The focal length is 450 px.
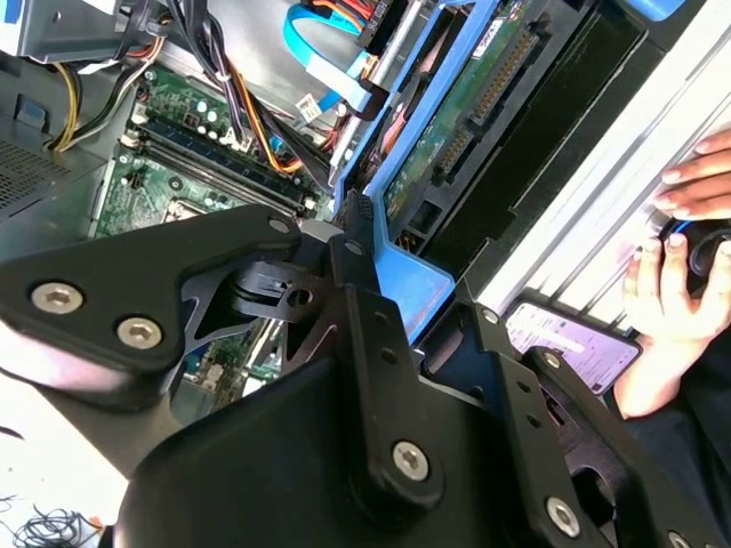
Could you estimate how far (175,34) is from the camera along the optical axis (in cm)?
33.0

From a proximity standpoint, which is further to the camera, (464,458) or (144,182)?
(144,182)

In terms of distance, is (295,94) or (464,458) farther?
(295,94)

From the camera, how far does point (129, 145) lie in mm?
345

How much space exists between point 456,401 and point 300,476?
4.0cm

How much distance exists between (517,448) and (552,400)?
38 mm

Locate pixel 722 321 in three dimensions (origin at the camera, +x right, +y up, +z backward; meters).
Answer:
(0.321, -0.045, -0.400)

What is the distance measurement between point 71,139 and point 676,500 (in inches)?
16.46

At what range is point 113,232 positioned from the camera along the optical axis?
1.314ft

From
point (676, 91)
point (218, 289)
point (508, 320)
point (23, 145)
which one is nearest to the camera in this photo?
point (218, 289)

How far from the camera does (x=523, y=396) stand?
91 mm

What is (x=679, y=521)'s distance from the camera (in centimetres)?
8.2

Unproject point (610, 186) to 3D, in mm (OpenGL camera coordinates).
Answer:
(222, 76, -404)

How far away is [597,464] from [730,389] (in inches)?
22.24

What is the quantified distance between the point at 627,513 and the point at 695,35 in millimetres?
405

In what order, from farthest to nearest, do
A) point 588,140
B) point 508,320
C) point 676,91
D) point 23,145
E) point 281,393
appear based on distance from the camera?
point 508,320 → point 676,91 → point 23,145 → point 588,140 → point 281,393

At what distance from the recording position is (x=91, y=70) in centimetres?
27.0

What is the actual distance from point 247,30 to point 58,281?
1.088 feet

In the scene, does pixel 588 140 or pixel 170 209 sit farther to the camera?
pixel 170 209

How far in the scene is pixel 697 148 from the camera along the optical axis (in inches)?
15.22

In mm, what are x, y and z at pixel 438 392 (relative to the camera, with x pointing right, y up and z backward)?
(15, -24, -90)

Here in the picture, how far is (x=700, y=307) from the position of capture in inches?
15.55

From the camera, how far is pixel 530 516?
0.215 feet
